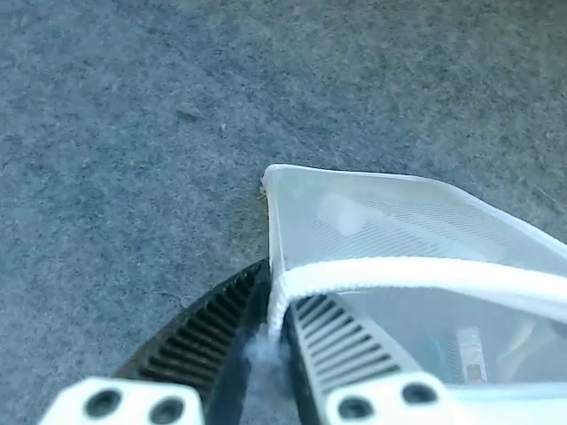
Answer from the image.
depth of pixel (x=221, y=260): 11.7 in.
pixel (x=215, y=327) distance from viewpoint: 4.0 in.
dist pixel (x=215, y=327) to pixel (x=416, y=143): 10.0 in.
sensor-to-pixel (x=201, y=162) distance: 12.1 in.
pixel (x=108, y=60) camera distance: 12.5 in.
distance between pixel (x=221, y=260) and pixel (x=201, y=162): 3.0 in.
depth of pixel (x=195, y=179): 12.0 in.
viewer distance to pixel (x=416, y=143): 12.2 in.
